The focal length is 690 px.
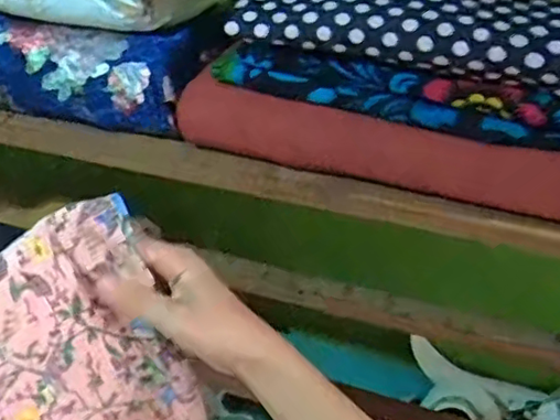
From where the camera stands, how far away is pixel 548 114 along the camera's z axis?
49.9cm

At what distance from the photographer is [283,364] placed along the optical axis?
0.434 metres

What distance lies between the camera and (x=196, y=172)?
1.954 feet

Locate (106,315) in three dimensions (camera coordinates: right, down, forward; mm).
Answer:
(-110, 67, 443)

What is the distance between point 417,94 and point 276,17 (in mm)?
121

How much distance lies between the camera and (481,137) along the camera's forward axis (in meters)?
0.520

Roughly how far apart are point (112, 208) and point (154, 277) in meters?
0.053

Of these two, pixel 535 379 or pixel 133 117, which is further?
pixel 535 379

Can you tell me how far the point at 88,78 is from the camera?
1.977ft

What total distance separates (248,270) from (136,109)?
335mm

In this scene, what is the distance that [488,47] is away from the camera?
0.477m

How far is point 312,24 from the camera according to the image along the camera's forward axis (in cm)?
50.8

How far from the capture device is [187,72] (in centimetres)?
63.3

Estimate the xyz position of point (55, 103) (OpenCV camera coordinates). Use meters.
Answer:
(-0.204, -0.097, 0.622)

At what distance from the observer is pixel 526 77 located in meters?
0.486

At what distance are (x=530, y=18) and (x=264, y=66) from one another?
20.2 centimetres

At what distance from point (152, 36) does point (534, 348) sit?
0.489 meters

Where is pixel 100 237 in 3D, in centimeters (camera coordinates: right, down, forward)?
(-11.0, 1.7, 42.7)

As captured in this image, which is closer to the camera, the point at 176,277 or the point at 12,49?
the point at 176,277

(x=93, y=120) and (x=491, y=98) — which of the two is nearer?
(x=491, y=98)

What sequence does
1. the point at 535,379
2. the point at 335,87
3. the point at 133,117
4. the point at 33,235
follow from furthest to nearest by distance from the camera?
the point at 535,379
the point at 133,117
the point at 335,87
the point at 33,235

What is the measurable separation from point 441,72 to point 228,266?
1.485 feet

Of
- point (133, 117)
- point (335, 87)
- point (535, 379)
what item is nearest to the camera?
point (335, 87)
